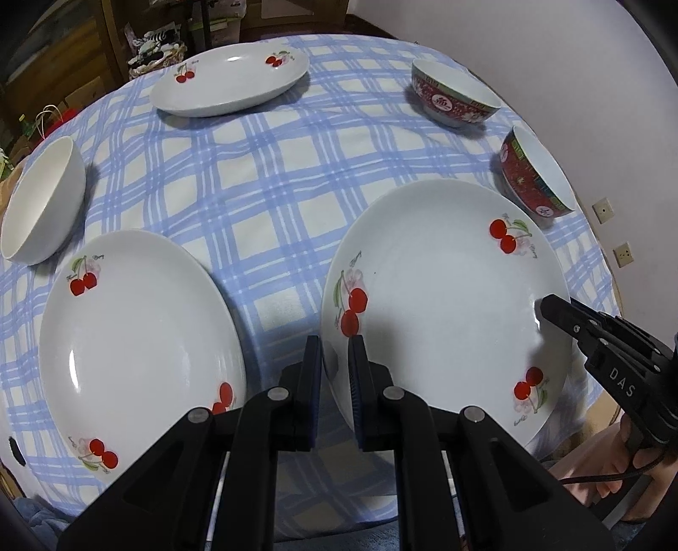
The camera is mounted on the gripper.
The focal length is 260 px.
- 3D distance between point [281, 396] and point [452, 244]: 6 inches.
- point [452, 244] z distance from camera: 7 inches.
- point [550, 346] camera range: 6 inches.
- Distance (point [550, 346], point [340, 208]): 8 inches.
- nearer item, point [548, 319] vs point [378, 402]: Point [378, 402].
